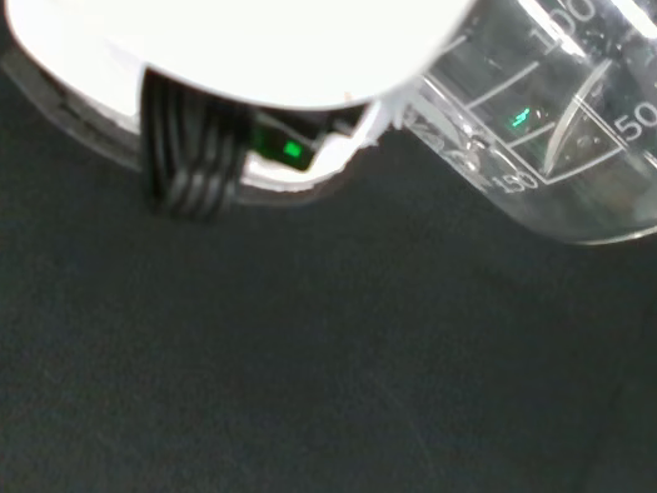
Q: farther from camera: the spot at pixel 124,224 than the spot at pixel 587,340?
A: No.
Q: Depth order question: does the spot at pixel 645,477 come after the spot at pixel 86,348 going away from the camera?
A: Yes.
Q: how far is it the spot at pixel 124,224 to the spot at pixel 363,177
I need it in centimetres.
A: 9 cm.
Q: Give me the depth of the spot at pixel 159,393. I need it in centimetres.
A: 25 cm.
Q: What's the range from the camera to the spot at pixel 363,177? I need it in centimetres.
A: 28 cm.
